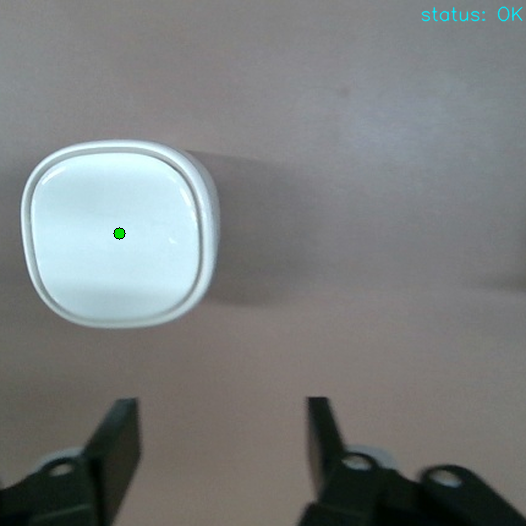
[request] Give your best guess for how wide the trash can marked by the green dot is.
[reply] 13.6 centimeters
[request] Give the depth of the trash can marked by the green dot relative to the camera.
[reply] 32.1 centimeters
